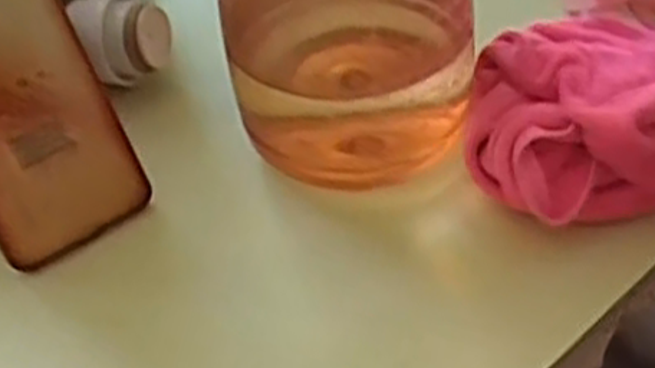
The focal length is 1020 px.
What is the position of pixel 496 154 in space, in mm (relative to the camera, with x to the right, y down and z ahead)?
(84, -15, 502)

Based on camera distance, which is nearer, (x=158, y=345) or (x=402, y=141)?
(x=158, y=345)

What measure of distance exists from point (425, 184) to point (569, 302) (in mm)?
98

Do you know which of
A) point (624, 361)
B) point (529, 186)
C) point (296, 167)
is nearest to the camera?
point (529, 186)

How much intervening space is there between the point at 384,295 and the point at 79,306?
142 millimetres

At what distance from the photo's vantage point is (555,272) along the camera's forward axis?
0.489m

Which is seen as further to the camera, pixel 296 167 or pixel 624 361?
pixel 624 361

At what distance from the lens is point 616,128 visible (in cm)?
46.2

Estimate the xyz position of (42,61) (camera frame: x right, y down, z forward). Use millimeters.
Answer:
(-132, -58, 501)

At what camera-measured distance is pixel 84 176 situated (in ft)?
1.693

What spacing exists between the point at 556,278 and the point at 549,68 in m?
0.111

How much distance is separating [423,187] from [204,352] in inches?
5.31

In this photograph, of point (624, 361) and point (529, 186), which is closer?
point (529, 186)

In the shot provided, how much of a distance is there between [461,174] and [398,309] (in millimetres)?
78

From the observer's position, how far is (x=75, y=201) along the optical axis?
51.6cm

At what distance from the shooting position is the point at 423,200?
20.62 inches

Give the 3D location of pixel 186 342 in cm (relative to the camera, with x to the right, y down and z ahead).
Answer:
(-6.4, 7.3, 49.0)

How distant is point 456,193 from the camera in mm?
522

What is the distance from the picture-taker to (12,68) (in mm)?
497

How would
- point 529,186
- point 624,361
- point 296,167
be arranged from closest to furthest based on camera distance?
point 529,186
point 296,167
point 624,361

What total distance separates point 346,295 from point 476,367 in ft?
0.245

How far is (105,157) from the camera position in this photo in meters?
0.521

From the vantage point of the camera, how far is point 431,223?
20.36 inches
